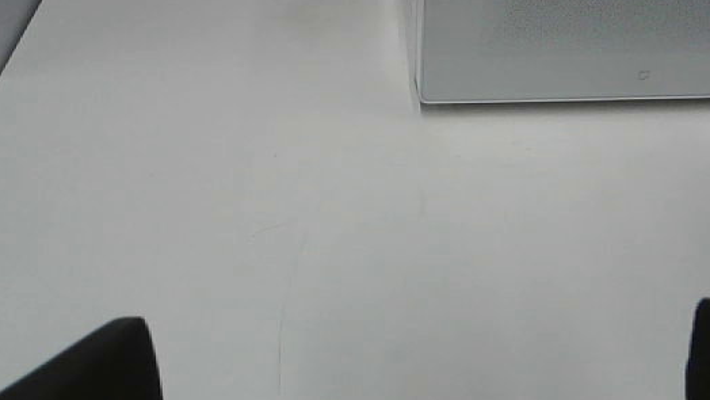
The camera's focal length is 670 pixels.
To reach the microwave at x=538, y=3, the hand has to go right.
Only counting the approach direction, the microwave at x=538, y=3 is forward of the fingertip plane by 40 cm.
